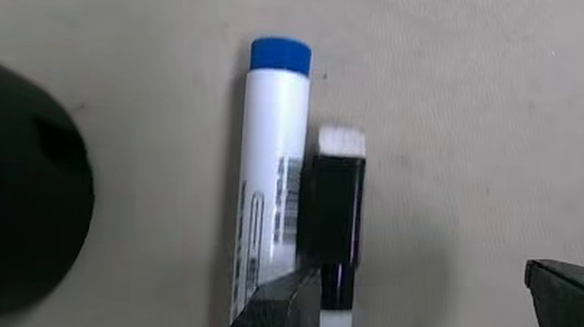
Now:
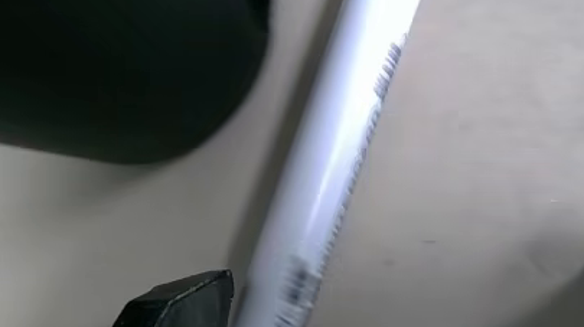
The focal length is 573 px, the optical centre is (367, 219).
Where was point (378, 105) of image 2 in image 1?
moved
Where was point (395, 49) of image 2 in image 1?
moved
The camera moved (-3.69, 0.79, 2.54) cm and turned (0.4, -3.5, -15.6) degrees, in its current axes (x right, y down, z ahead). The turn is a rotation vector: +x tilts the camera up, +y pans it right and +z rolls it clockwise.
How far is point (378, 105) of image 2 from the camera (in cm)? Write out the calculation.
Match in image 1: it moved, so can't triangulate
Depth ≈ 10.7 cm
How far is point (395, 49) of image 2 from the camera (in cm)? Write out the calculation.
Match in image 1: it moved, so can't triangulate
Depth ≈ 10.6 cm
